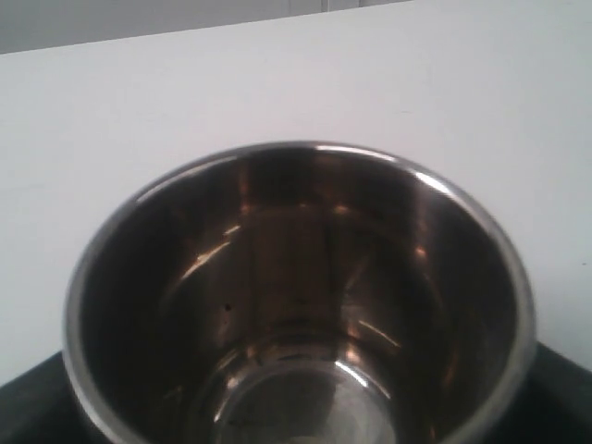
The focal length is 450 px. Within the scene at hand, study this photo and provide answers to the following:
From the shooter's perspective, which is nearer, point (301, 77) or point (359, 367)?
point (359, 367)

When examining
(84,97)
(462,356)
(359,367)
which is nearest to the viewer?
(462,356)

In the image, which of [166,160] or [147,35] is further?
[147,35]

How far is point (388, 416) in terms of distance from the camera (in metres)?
0.12

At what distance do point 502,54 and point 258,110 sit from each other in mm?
159

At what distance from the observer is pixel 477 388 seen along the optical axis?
0.306 ft

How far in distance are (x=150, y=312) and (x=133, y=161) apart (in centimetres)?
13.3

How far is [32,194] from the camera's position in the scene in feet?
0.67

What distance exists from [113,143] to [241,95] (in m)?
0.08

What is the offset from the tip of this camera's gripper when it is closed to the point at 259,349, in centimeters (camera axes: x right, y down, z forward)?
(-1.2, 1.0, 0.9)

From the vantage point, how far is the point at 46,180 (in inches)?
8.36

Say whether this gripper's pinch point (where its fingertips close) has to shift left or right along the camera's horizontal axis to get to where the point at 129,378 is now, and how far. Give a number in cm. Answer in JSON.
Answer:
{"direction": "left", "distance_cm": 3.5}

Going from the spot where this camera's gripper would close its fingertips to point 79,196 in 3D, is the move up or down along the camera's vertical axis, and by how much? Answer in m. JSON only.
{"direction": "up", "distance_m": 0.034}

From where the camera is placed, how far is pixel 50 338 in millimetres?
152

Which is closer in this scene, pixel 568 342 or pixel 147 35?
pixel 568 342

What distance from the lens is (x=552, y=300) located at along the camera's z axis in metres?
0.15

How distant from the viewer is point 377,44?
0.992 ft

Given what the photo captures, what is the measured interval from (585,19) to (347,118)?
0.21 m

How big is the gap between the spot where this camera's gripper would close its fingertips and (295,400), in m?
0.02

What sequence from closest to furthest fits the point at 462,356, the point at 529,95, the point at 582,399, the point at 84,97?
the point at 582,399 → the point at 462,356 → the point at 529,95 → the point at 84,97

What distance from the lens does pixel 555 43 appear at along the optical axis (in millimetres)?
292

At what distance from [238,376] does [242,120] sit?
0.15 meters

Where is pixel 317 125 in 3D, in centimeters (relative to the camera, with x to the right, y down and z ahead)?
(1.2, -4.0, 23.7)

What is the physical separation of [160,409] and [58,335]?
0.07 meters

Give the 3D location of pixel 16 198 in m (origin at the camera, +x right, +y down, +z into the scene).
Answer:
(-0.124, -0.001, 0.204)

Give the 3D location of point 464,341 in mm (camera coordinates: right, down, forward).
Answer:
(37, 30, 99)

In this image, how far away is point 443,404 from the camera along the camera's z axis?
0.10m
